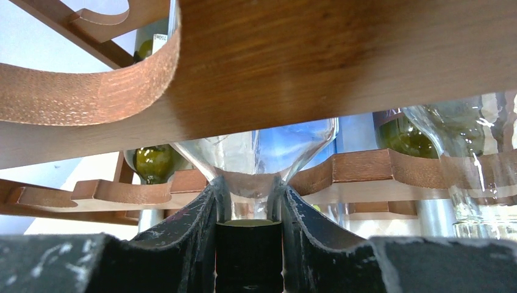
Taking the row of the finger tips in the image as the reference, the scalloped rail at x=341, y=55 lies above it.
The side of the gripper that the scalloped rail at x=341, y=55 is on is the right.
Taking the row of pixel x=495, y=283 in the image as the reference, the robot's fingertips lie above it.
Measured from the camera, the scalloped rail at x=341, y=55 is 4 centimeters away.
